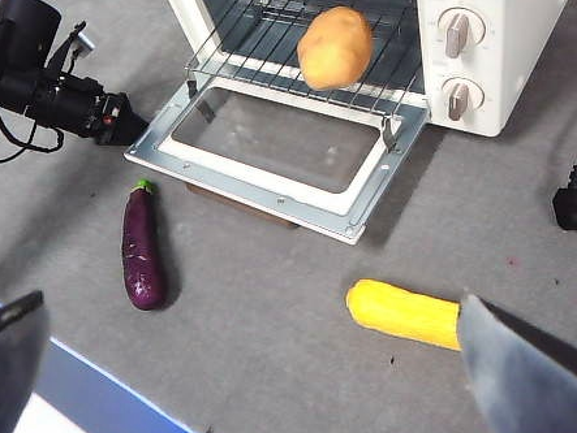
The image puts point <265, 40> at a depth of 0.688 meters.
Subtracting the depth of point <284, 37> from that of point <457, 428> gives -0.236 meters.
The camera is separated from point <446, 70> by 0.510 meters.
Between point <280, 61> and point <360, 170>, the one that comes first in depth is point <360, 170>.
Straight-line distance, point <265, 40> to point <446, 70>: 0.255 meters.
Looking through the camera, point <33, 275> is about 0.626 meters away.
